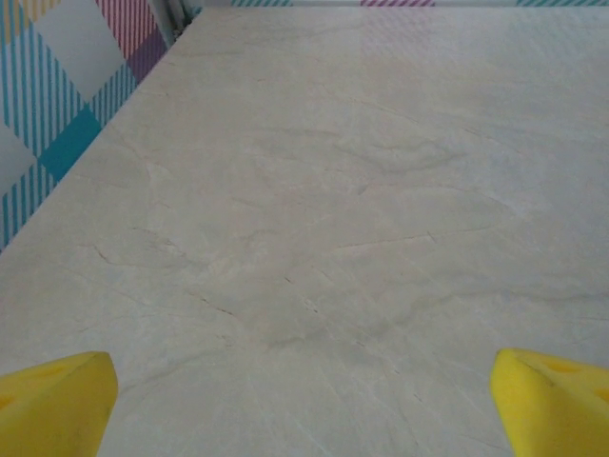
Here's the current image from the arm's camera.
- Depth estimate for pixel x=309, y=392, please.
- about 19.7 cm
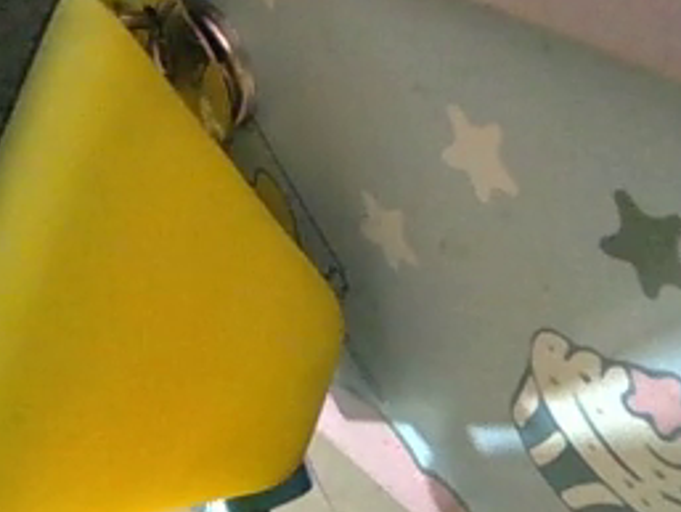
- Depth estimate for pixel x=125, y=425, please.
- about 6.9 cm
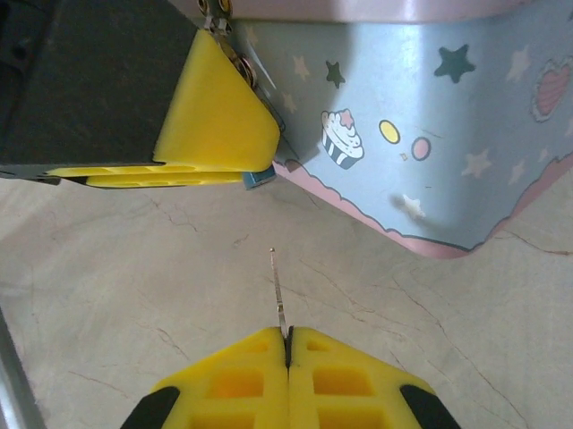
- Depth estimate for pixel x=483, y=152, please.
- about 7.4 cm
